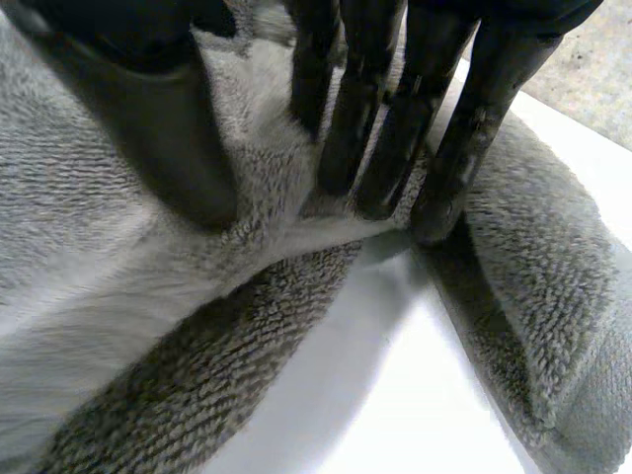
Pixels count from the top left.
The camera sees pixel (x=614, y=149) at a depth of five hundred seventy-three millimetres.
Pixel (x=583, y=70) has a depth from the camera of five hundred ninety millimetres.
The range from the camera to pixel (x=606, y=71) is five hundred seventy-four millimetres.
The z-distance from the camera to pixel (x=580, y=71) is five hundred ninety-three millimetres.
Judging by eye, pixel (x=631, y=174) is five hundred fourteen millimetres from the camera.
